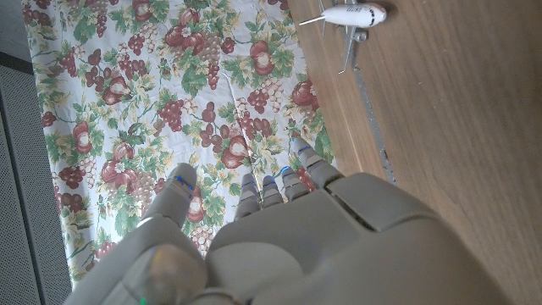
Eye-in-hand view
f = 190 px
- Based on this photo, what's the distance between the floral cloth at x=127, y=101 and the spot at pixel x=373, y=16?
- Roughly 658 mm in a straight line.
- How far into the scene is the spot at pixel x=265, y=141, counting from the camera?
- Approximately 520 mm.
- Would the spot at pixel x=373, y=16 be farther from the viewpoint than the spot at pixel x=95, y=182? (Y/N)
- N.
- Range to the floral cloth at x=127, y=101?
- Roughly 573 mm from the viewpoint.
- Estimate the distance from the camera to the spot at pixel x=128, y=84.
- Estimated at 578 mm.
